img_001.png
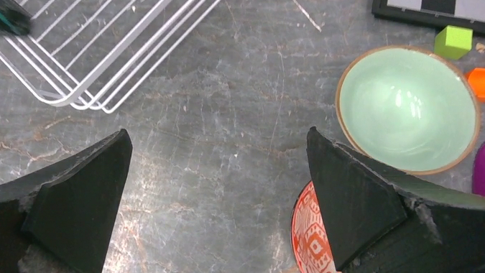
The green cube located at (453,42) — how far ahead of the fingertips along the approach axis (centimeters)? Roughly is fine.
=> 17 centimeters
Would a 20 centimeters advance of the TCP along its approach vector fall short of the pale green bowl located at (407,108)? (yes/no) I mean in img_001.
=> no
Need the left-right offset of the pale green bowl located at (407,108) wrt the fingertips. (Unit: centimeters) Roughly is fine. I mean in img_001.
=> right 18 centimeters
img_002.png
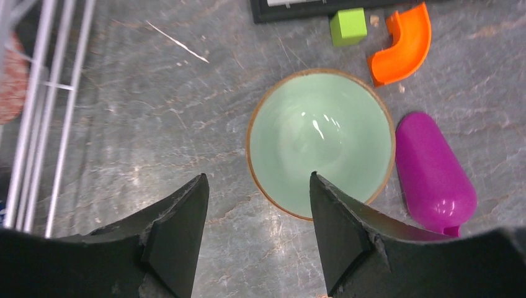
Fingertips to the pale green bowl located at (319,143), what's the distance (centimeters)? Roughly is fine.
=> 11 centimeters
